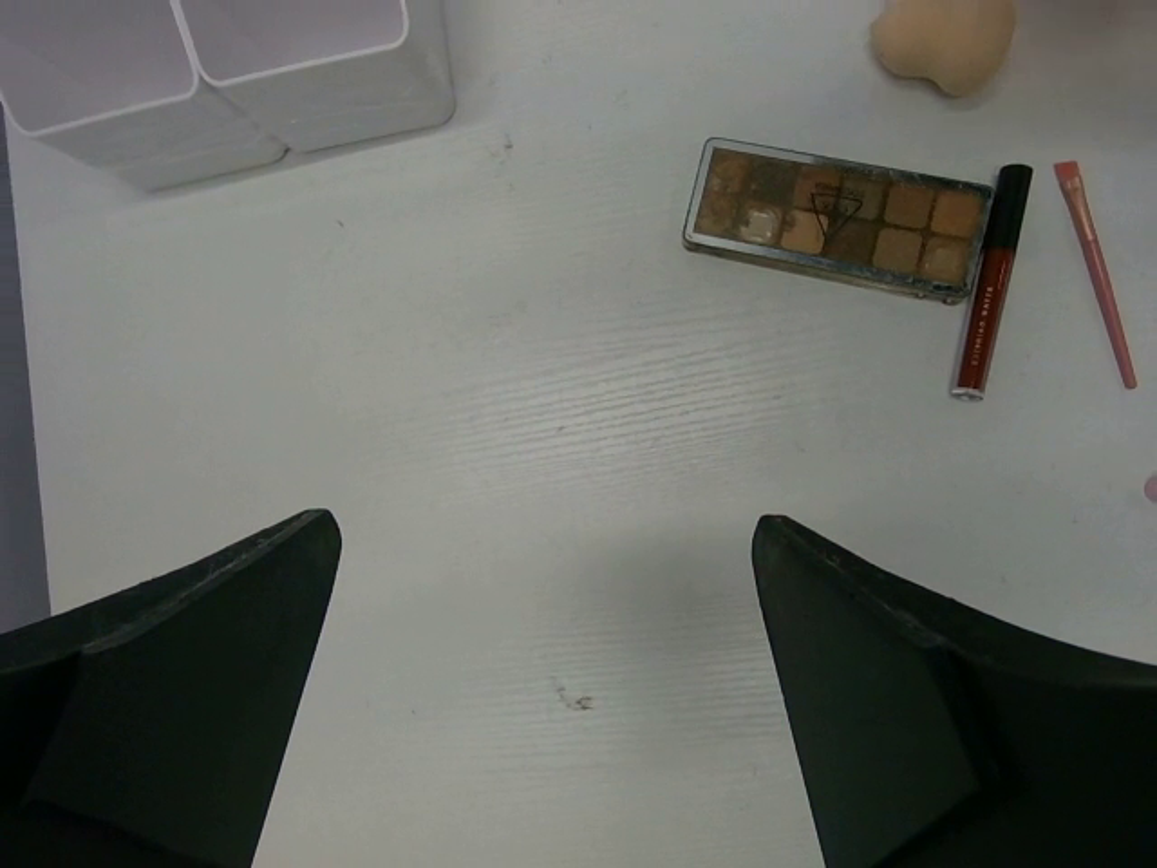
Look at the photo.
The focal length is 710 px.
What depth does the camera see the thin pink pencil at x=1096, y=272 at? (Unit: cm) Just the number.
30.4
From this vantage point, how far off is the dark-red stick at x=984, y=281? (Unit: cm) Just the number.
30.6
open gripper how much for the brown eyeshadow palette at x=832, y=221? (Unit: cm) Just the number.
5.4
